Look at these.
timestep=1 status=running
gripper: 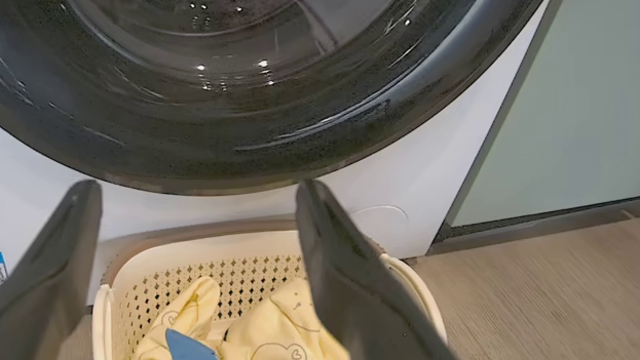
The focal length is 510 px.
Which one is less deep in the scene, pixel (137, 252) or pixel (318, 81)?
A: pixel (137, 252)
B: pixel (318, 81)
B
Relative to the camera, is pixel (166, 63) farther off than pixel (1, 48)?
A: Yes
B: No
A
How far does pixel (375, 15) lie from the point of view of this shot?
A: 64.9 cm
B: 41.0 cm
B
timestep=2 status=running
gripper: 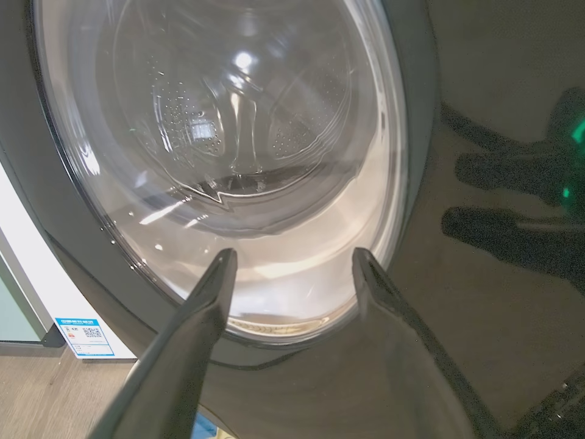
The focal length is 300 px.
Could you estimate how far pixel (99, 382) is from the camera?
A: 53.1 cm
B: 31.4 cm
A
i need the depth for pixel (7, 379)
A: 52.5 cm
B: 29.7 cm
A
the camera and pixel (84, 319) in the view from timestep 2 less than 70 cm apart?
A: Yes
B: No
A
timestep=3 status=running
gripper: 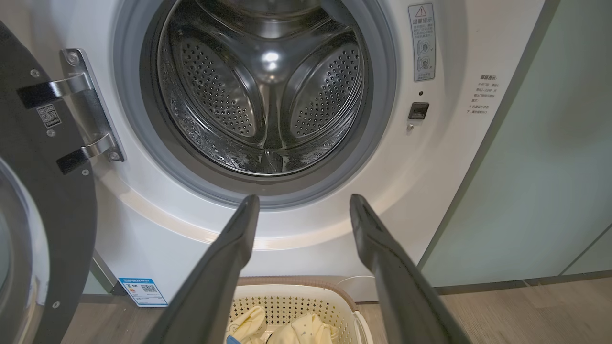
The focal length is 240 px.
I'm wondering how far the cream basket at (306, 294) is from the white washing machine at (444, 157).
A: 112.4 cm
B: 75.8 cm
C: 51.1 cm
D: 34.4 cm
D
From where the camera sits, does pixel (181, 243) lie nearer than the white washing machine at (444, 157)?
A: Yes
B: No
B
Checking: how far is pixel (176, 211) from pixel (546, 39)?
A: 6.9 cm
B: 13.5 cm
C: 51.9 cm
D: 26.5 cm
C
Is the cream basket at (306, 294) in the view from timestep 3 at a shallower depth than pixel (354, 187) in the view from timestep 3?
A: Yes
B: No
B
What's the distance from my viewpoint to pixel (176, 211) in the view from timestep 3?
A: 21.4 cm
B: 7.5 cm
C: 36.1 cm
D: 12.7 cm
C
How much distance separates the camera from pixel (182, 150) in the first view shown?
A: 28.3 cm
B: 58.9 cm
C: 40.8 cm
C
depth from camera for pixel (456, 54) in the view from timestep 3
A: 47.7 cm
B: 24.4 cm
B
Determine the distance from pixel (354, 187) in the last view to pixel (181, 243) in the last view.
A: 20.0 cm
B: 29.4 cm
B
